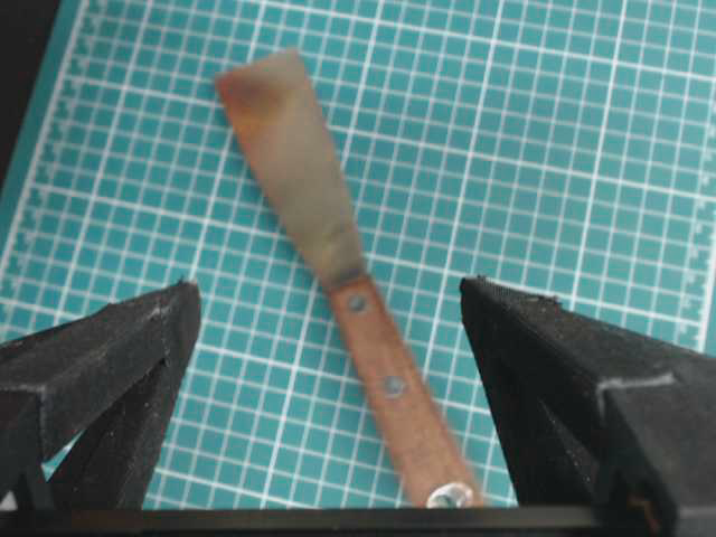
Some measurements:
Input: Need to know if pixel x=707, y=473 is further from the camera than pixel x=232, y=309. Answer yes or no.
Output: no
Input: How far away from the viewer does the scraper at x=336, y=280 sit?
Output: around 10.8 in
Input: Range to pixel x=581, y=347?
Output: around 3.9 in
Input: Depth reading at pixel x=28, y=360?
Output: around 3.6 in
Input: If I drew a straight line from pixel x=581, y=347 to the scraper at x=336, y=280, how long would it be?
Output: around 7.1 in
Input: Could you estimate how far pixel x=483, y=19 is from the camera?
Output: around 12.0 in
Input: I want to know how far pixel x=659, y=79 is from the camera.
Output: around 11.6 in
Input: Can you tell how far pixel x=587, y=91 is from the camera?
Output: around 11.6 in
